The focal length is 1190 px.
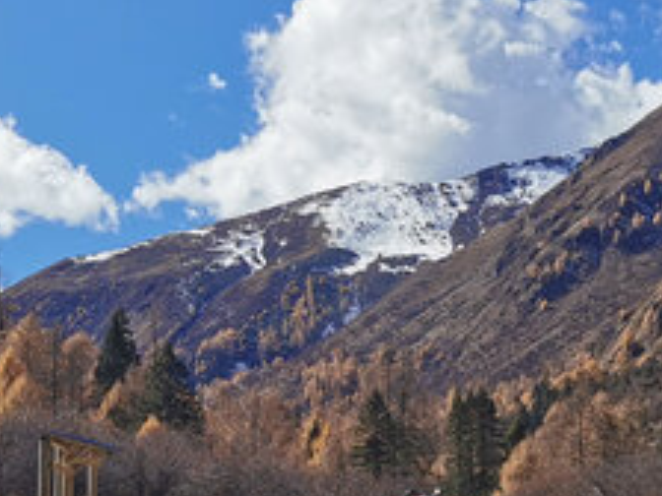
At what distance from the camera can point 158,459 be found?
116 ft

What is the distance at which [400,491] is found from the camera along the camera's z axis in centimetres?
4303

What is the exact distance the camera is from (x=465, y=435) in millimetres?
74112

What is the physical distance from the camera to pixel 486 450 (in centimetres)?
7536

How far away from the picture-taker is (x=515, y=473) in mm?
60233

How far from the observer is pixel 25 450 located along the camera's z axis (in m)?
30.9

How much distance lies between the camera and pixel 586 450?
52707mm

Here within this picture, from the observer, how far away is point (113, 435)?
42122 millimetres

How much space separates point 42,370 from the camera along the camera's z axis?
214 feet
